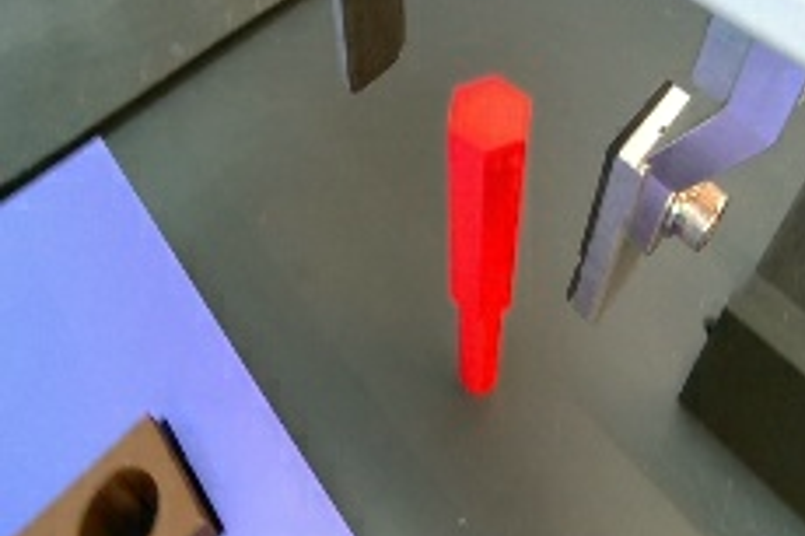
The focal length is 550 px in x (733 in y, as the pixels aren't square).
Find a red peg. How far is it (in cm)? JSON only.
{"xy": [491, 117], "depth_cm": 13.7}
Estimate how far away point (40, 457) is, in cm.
14.8
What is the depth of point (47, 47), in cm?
26.8
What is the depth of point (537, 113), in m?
0.284
